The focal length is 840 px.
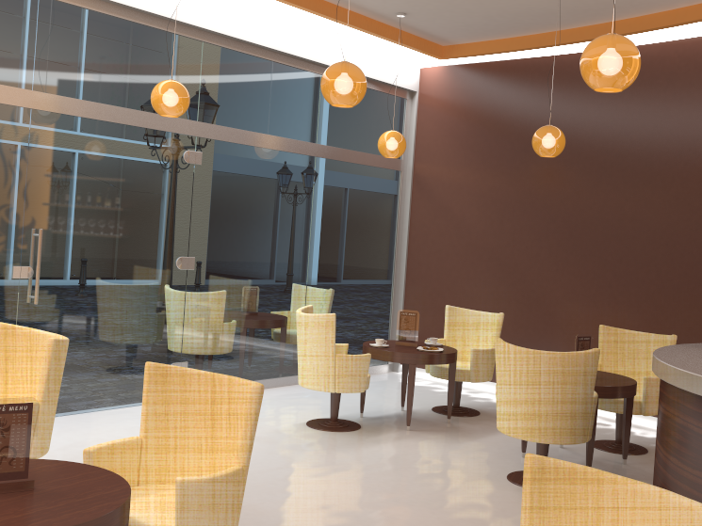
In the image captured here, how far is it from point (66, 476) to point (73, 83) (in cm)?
446

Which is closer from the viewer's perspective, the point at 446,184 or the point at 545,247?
the point at 545,247

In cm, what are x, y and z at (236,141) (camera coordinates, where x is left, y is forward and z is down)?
(112, 826, -120)

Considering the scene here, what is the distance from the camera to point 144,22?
24.1 ft

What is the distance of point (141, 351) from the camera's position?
25.0 feet

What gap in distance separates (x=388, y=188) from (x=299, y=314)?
339 cm

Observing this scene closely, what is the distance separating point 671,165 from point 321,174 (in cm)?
365

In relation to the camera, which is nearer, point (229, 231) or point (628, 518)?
point (628, 518)

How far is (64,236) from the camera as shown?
696 cm

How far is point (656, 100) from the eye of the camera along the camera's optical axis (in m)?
8.18

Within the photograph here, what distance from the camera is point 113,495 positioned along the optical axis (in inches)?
122

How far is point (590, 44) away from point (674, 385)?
183 centimetres

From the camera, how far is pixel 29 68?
661 cm

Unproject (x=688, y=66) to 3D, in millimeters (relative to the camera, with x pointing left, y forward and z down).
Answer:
(-3259, 7920, -1902)

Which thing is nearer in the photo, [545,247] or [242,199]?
[242,199]

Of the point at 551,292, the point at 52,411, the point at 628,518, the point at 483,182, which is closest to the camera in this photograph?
the point at 628,518

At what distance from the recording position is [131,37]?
7.28 meters

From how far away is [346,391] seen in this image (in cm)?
703

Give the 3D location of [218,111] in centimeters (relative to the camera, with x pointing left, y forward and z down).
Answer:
(128, 807, -147)

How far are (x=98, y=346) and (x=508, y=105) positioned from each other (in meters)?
5.18

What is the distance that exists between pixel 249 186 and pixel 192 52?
4.72 feet

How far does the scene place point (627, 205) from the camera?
841cm

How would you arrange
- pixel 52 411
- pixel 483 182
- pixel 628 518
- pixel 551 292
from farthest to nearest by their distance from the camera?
1. pixel 483 182
2. pixel 551 292
3. pixel 52 411
4. pixel 628 518
